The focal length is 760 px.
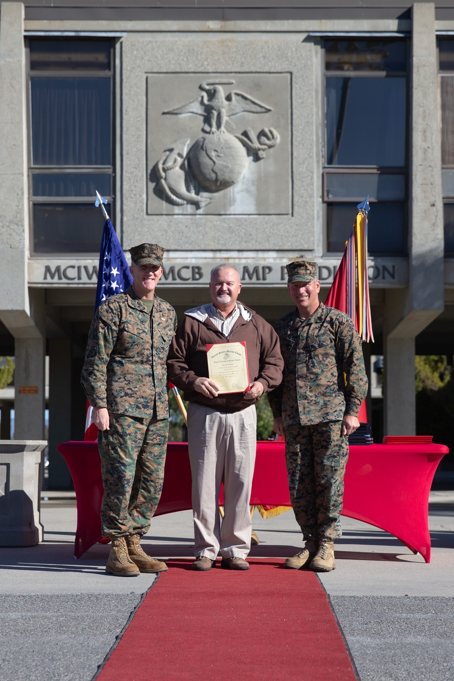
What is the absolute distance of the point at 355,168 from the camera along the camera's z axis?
13914 mm

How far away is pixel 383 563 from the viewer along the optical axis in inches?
228

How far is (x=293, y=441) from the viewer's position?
5.45m

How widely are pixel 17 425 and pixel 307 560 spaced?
10.7 metres

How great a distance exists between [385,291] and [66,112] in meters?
7.07

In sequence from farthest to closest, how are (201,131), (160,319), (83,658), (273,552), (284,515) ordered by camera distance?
(201,131), (284,515), (273,552), (160,319), (83,658)

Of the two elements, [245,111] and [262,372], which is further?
[245,111]

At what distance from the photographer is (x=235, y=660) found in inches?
123

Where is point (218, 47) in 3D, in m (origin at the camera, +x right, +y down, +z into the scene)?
(-0.15, -5.27, 13.66)

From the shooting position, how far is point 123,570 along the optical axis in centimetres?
498

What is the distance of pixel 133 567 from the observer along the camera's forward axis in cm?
502

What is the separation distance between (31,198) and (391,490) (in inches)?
396

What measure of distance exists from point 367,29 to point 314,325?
10.1 m

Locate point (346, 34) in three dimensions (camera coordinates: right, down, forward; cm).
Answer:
(215, -552, 1370)

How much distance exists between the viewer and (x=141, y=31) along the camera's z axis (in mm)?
13602

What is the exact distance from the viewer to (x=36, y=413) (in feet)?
49.5

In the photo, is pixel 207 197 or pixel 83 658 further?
pixel 207 197

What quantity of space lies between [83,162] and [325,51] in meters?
4.88

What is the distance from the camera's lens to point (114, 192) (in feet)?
45.1

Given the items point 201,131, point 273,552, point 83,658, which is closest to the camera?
point 83,658

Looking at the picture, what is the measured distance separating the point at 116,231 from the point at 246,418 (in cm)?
886

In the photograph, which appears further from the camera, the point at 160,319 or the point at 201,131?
the point at 201,131

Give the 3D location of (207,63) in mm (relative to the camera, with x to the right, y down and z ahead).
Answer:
(-355, -4973, 13648)
